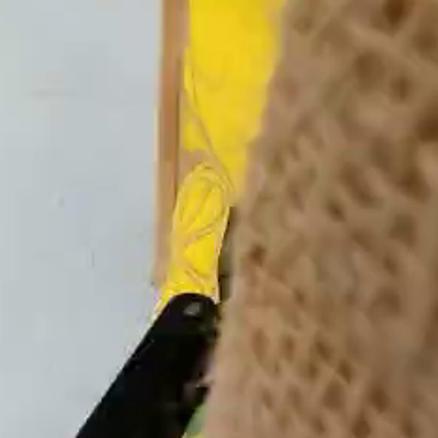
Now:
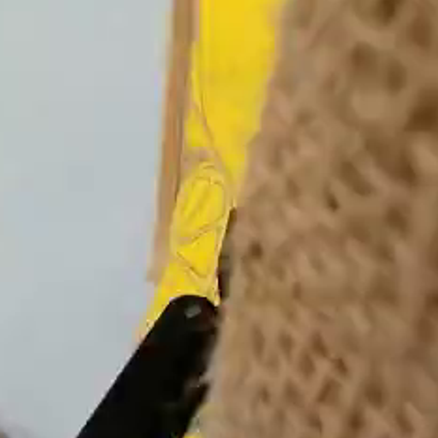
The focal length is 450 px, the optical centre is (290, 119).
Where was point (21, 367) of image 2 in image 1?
out of view
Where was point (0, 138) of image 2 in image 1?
out of view
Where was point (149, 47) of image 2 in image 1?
out of view
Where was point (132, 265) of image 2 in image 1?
out of view
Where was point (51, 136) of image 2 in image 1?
out of view
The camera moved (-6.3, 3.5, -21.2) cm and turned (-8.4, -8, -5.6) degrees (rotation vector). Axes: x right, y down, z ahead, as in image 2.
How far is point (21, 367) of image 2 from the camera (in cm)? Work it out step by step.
Match in image 1: out of view, so can't triangulate
Depth ≈ 124.5 cm
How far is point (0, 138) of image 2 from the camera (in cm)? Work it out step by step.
Match in image 1: out of view, so can't triangulate
Depth ≈ 113.1 cm
